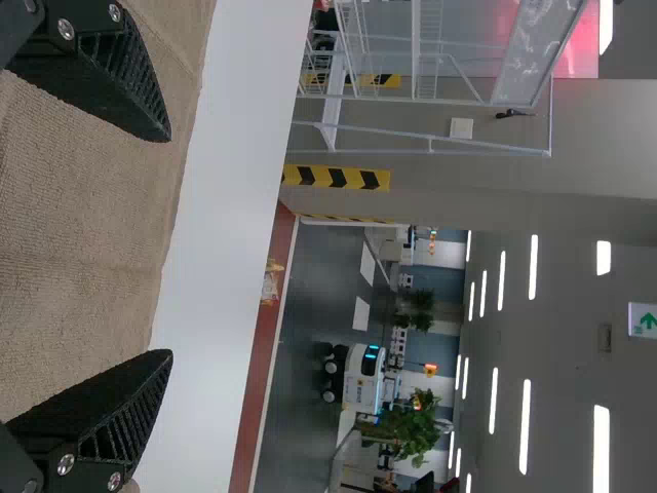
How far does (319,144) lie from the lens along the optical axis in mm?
2381

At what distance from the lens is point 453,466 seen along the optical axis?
971.4cm

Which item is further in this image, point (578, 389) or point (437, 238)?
point (437, 238)

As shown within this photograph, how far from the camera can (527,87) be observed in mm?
1677

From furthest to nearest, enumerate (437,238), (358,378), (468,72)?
(437,238)
(358,378)
(468,72)

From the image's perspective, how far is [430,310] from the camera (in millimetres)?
11389

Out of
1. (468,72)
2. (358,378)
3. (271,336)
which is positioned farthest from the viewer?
(358,378)

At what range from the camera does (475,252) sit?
10.29 meters

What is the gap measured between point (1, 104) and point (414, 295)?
11707 millimetres

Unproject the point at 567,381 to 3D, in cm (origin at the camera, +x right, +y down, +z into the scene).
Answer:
(257.2, 151.6, 440.7)

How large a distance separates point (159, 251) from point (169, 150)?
0.295 feet

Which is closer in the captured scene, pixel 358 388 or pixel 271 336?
pixel 271 336

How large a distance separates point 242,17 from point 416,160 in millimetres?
1895

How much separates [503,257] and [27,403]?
8811 mm

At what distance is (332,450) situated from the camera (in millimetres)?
5880

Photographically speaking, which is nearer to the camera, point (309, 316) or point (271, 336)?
point (271, 336)

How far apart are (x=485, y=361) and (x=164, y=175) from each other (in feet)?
31.02

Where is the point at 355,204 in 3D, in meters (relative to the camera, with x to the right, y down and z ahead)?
(0.150, -0.262, 2.711)

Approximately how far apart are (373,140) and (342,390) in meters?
3.43

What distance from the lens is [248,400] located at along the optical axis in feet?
8.80

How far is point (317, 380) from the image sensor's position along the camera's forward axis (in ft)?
15.12

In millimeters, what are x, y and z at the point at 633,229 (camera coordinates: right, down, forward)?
(1786, -87, 2379)

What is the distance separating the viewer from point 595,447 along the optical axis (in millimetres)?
3502
